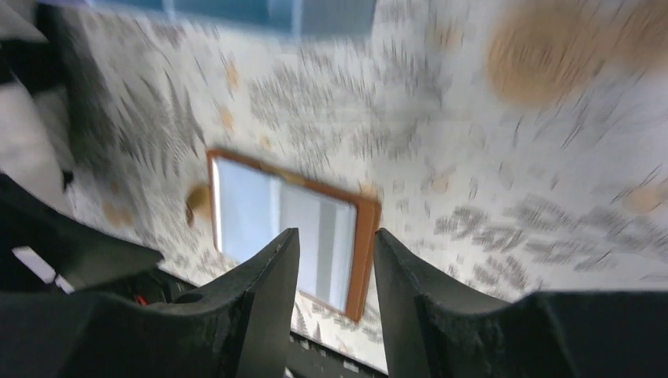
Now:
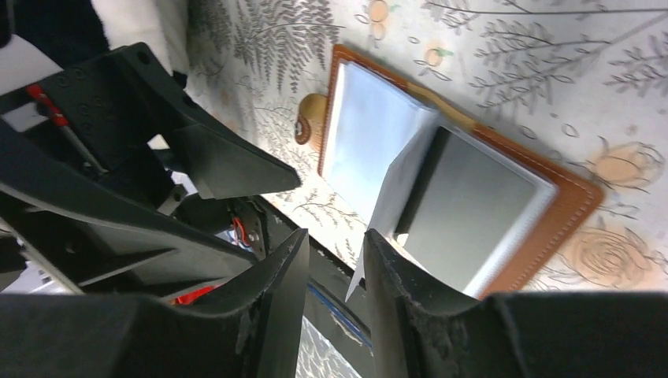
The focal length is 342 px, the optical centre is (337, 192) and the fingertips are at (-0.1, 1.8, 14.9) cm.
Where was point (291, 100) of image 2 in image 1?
[176, 182]
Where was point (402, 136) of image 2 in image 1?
[263, 200]
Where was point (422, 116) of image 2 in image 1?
[273, 185]
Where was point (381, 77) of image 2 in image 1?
[239, 162]
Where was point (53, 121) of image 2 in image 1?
out of view
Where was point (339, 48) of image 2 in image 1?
[208, 147]
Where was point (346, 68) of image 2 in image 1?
[217, 162]
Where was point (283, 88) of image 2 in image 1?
[168, 174]
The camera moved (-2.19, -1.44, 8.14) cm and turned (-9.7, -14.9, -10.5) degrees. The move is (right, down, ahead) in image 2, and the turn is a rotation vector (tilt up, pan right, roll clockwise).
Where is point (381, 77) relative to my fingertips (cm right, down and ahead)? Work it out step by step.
In image 1: (239, 162)
Lens distortion: small
Corrected for the turn = (239, 162) rotated by (9.7, 14.9, 10.5) degrees = (341, 95)
Parallax in x = 341 - 381 = -40 px
Pixels from centre = 341 - 337 = 4 px
Depth = (focal length · move right - pixels from centre · move ahead) / parallax = (342 · (-2.19) - 4 · 8.14) / (-40) = (-748.98 - 32.56) / (-40) = -781.54 / (-40) = 19.5 cm
Right of the camera = (x - centre x) · depth / focal length = (381 - 337) · 19.5 / 342 = 2.5 cm
Down from the camera = (y - centre y) · depth / focal length = (77 - 192) · 19.5 / 342 = -6.6 cm
Offset = (right, down, depth) - fingertips = (2.5, -6.6, 19.5) - (-0.1, 1.8, 14.9) = (2.6, -8.4, 4.6) cm
Between the fingers? no
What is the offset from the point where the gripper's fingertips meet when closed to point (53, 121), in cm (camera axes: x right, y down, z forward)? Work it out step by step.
In image 1: out of view, so can't triangulate
Estimated depth ≈ 16.2 cm
Right of the camera ≈ -13.7 cm
Down from the camera ≈ -3.4 cm
Offset = (right, down, depth) - fingertips = (-13.7, -3.4, 16.2) - (-0.1, 1.8, 14.9) = (-13.6, -5.2, 1.3) cm
Between the fingers? no
